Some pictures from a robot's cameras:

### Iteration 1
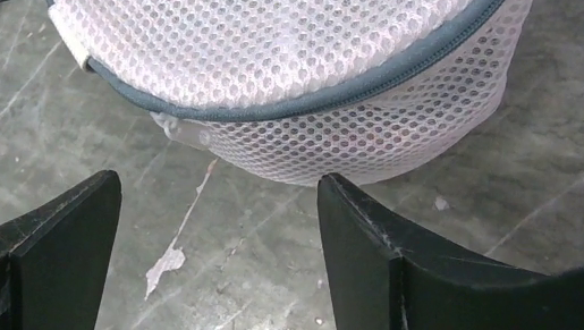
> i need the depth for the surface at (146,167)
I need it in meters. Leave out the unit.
0.295
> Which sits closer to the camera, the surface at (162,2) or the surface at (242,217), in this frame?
surface at (162,2)

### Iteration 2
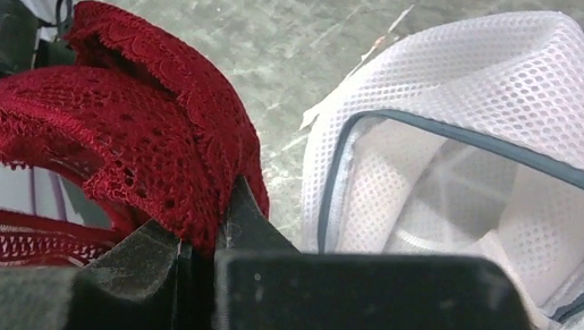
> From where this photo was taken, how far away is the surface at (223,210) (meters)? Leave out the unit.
0.107
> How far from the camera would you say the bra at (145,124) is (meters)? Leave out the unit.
0.101
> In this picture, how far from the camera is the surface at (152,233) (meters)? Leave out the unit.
0.093

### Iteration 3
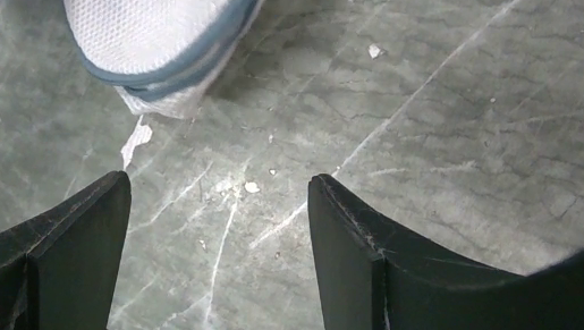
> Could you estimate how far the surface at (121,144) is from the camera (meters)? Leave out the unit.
0.299

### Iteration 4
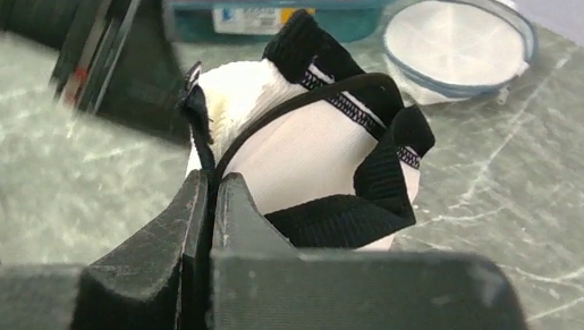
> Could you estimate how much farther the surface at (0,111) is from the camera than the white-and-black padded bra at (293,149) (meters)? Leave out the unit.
0.407
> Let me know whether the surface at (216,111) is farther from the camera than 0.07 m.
Yes

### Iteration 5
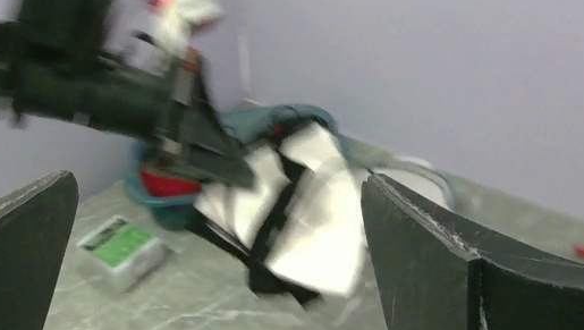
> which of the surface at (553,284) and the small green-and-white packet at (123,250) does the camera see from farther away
small green-and-white packet at (123,250)
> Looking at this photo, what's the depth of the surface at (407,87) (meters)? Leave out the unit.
0.856
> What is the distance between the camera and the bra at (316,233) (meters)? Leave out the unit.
0.411
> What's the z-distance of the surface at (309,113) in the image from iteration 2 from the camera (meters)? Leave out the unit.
0.363
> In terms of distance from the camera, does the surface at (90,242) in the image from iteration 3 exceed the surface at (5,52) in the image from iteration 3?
No
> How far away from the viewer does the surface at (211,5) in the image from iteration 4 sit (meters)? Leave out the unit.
0.580
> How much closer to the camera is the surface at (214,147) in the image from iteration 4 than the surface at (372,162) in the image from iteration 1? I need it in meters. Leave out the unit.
0.039
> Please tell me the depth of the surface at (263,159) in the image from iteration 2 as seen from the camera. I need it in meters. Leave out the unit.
0.375
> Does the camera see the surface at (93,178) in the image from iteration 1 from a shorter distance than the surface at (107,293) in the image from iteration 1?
Yes
